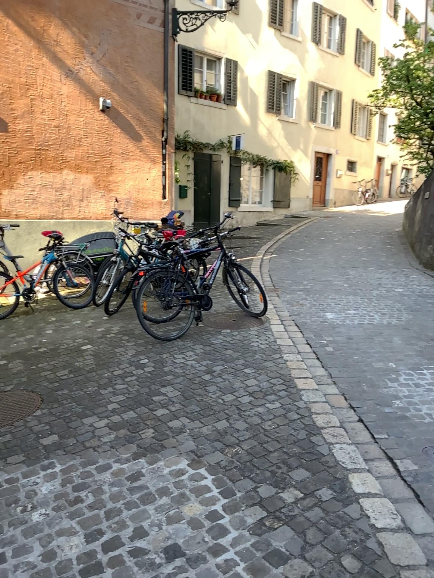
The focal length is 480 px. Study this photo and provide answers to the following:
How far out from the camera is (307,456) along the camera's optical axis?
2.60 meters

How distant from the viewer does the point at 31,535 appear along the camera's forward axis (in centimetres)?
213

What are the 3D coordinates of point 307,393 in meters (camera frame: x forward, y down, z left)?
(3.43, 0.75, -0.63)

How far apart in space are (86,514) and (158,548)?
17.2 inches

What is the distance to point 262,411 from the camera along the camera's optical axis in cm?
315

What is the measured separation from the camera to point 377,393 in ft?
11.4

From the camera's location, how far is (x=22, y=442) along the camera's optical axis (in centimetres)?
294

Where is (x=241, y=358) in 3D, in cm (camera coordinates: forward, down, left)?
(415, 62, -21)

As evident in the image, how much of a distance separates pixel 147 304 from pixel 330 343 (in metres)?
1.80

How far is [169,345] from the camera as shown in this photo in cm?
460

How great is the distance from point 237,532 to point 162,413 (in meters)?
1.25

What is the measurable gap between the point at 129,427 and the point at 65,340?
210 centimetres

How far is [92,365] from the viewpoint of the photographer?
4164 millimetres

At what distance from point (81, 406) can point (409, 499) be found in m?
2.17

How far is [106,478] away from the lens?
2496 millimetres

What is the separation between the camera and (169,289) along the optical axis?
4.85 metres

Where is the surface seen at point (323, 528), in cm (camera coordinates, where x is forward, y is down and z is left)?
(204, 102, -44)

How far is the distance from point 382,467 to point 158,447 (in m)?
1.22
